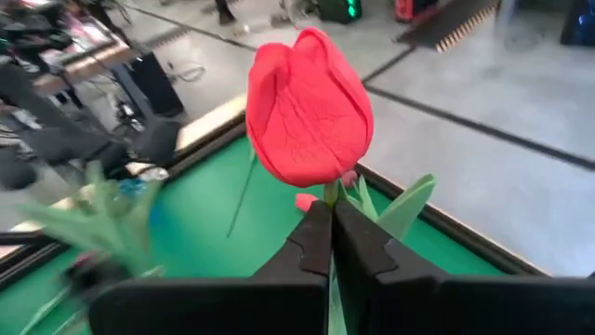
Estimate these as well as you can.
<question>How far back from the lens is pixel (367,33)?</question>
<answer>2.99 metres</answer>
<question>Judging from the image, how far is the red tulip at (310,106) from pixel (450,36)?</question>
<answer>3.00 metres</answer>
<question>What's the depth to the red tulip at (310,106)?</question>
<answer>0.09 metres</answer>
